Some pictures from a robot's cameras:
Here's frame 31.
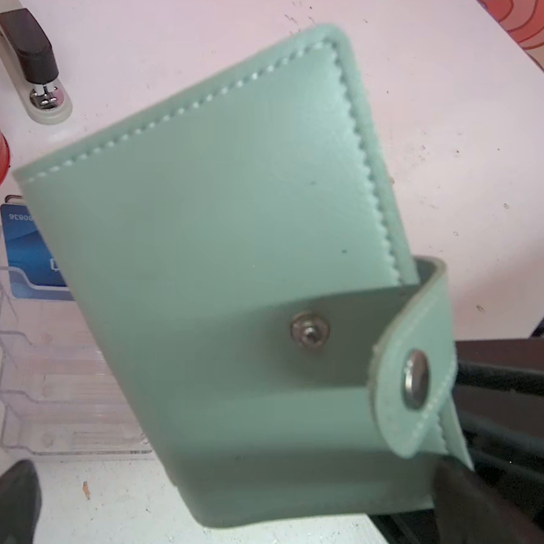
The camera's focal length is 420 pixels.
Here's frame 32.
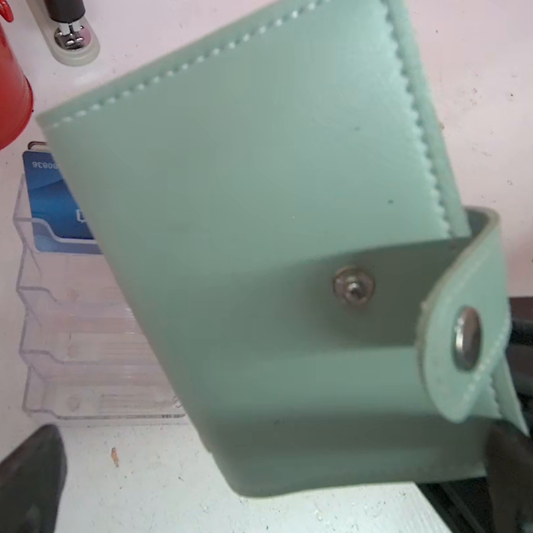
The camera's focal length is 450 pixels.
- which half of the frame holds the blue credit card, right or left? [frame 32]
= left
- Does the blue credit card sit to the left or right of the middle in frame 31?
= left
